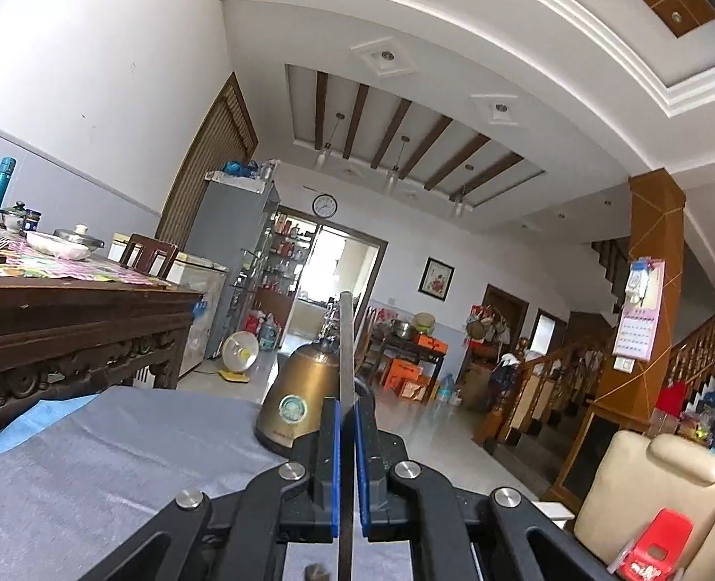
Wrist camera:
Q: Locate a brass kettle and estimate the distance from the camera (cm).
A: x=305, y=394, 56 cm
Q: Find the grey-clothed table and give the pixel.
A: x=93, y=469
